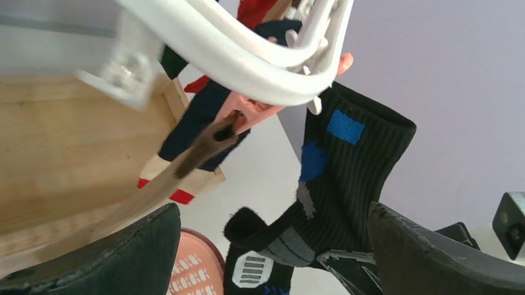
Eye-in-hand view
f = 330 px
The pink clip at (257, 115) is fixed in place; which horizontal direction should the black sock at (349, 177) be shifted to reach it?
left
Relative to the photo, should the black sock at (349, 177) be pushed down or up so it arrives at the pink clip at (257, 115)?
up
